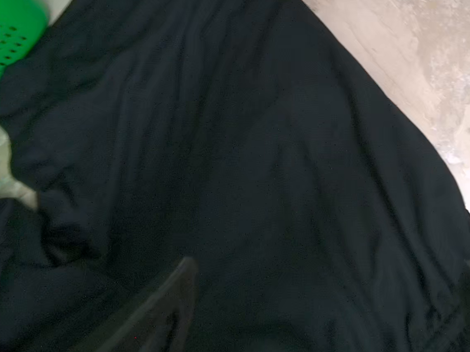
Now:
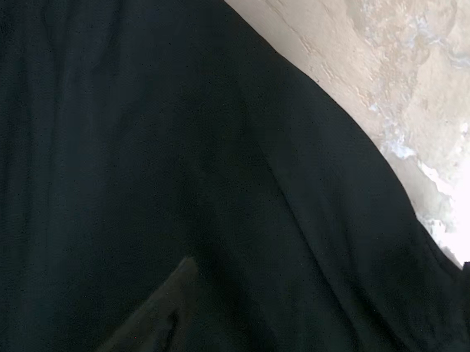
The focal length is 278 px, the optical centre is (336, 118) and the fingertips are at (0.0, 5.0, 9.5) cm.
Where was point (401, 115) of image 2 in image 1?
[452, 135]
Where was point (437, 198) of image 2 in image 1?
out of view
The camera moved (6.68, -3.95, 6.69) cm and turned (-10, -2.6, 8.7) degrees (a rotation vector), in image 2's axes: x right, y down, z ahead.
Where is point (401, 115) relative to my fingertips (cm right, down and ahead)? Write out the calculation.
In image 1: (452, 135)
Lens distortion: small
Without the rotation = (452, 135) rotated by (10, 2.6, -8.7) degrees = (466, 67)
Parallax in x = 466 − 401 = 65 px
Pixels from centre = 466 − 336 = 130 px
Depth = (focal length × move right − pixels from centre × move ahead) / parallax = (278 × 6.68 − 130 × 6.69) / 65 = (1857.04 − 869.7) / 65 = 987.34 / 65 = 15.2 cm
Right of the camera = (x − centre x) × depth / focal length = (401 − 336) × 15.2 / 278 = 3.6 cm
Down from the camera = (y − centre y) × depth / focal length = (115 − 118) × 15.2 / 278 = -0.2 cm
Offset = (right, down, depth) − fingertips = (3.6, -0.2, 15.2) − (0.0, 5.0, 9.5) = (3.6, -5.2, 5.7) cm
Between the fingers? no
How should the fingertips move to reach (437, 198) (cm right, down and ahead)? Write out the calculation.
In image 1: out of view, so can't triangulate
Depth ≈ 14.4 cm
Right of the camera ≈ 5.2 cm
Down from the camera ≈ 3.9 cm
Offset = (right, down, depth) − fingertips = (5.2, 3.9, 14.4) − (0.0, 5.0, 9.5) = (5.2, -1.1, 4.9) cm
Between the fingers? no
